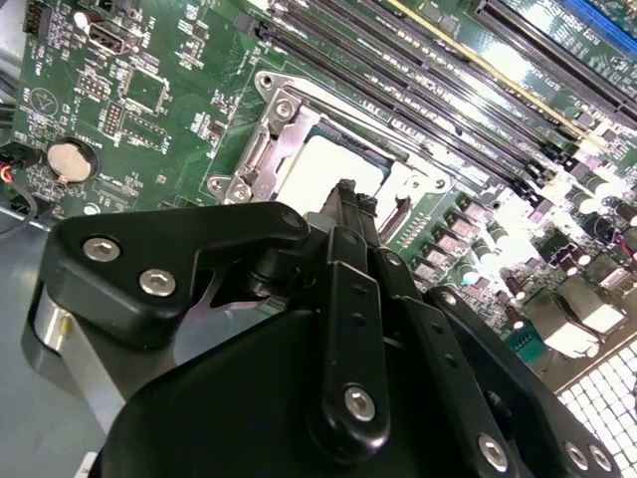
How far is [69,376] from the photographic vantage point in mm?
77

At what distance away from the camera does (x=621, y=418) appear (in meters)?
0.181

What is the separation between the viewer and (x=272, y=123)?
0.577 ft

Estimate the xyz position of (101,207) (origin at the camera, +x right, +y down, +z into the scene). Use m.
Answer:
(-0.113, -0.015, 0.205)

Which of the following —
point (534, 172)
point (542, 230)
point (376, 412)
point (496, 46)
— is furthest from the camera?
point (542, 230)

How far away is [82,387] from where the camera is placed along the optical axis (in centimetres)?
7.0

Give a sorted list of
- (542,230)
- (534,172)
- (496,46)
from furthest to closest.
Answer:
(542,230) > (534,172) > (496,46)

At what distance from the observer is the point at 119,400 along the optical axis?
6.2cm

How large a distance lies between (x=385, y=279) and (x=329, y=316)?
3.7 centimetres

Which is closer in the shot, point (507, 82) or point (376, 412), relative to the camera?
point (376, 412)

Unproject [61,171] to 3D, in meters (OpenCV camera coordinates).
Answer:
(-0.124, -0.032, 0.189)

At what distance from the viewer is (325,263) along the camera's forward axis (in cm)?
10.3

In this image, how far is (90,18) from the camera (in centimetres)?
14.9

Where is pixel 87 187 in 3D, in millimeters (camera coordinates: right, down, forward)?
(-117, -25, 200)

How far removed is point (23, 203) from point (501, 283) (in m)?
0.257

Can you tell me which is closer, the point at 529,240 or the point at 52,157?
the point at 52,157

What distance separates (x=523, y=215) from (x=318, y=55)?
0.417 ft

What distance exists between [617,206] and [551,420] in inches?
6.25

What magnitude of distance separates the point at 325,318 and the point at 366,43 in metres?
0.124

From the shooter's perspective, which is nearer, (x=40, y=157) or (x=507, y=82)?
(x=507, y=82)

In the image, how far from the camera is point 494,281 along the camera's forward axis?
221 millimetres

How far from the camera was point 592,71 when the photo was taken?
0.156 m

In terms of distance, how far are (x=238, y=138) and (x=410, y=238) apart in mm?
100
